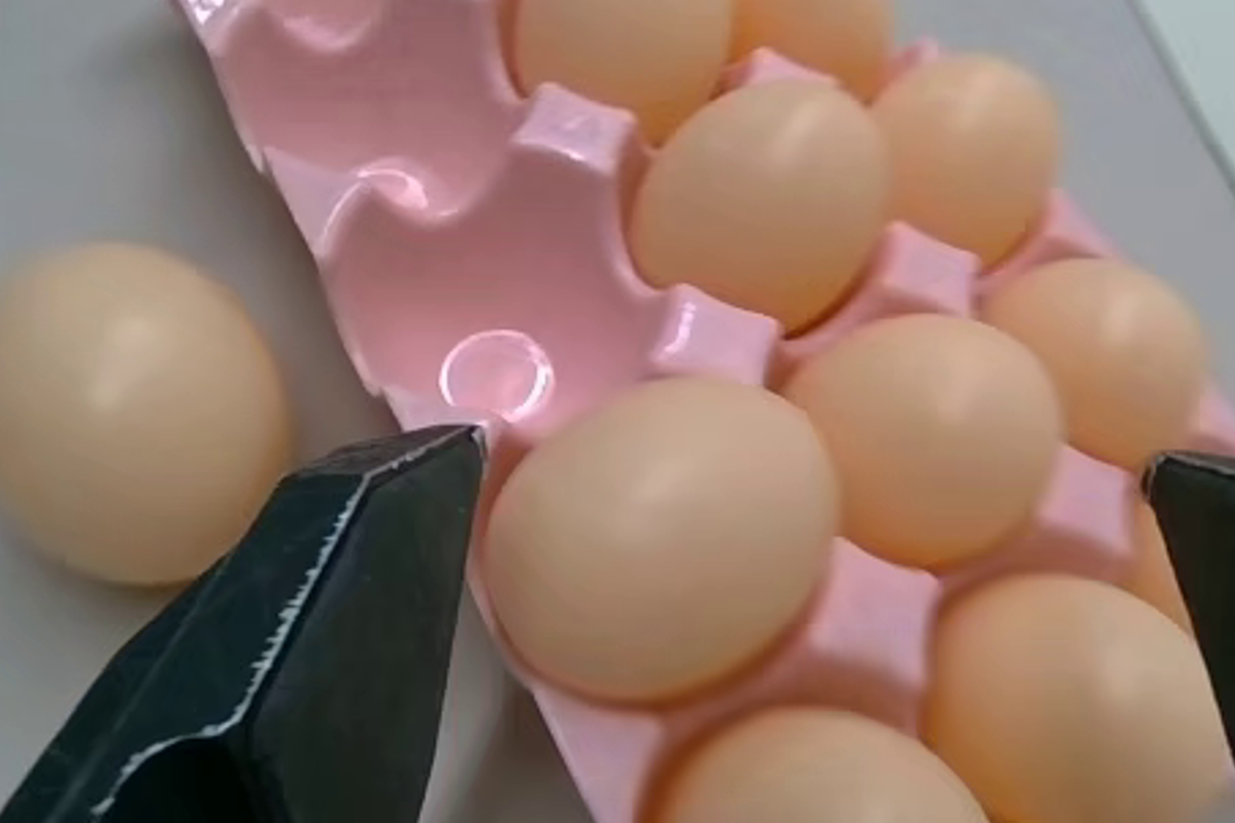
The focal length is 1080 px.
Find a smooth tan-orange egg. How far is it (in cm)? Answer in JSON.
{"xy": [936, 412], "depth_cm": 15.9}
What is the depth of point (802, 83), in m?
0.182
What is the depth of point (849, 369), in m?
0.164
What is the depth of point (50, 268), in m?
0.141
